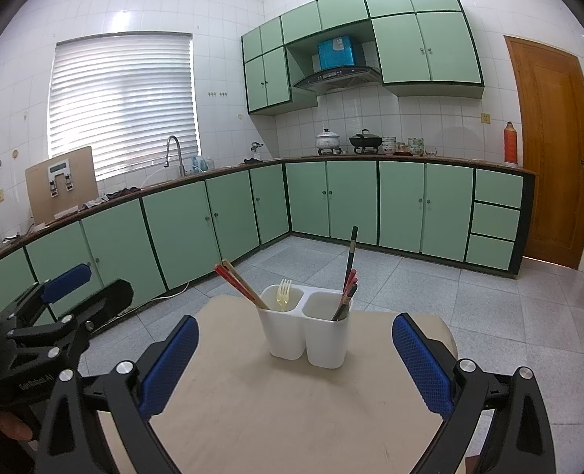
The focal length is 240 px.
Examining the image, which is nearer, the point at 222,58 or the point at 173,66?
the point at 173,66

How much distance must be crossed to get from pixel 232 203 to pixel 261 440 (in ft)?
5.793

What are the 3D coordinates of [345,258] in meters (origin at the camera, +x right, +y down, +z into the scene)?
(0.425, 0.175, 1.895)

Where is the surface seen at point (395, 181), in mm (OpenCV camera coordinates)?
(766, -415, 1640)

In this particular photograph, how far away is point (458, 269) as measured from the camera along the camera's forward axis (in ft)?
4.897

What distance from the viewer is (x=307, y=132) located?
2.607 m

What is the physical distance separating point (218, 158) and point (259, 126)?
2.315ft

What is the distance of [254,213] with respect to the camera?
2.089 metres

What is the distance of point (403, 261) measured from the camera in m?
1.737

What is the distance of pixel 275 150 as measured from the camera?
2.893 m

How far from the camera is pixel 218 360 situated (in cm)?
40.8

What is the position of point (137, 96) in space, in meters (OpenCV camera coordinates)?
(-1.347, -1.242, 1.523)

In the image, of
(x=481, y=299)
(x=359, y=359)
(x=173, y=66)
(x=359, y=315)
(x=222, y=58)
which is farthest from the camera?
(x=222, y=58)

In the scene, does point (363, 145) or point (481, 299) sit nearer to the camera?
point (481, 299)

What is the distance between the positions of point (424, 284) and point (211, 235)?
154.8cm

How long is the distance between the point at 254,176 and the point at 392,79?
1414 millimetres

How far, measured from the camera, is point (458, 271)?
4.797 feet

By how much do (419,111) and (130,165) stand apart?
2.560 m

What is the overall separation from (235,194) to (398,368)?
5.755ft

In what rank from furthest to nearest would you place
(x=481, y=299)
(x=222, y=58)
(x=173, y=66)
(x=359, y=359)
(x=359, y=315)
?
1. (x=222, y=58)
2. (x=173, y=66)
3. (x=481, y=299)
4. (x=359, y=315)
5. (x=359, y=359)

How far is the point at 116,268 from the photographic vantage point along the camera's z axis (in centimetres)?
122.9

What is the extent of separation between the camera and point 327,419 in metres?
0.274

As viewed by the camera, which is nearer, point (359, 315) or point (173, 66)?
point (359, 315)
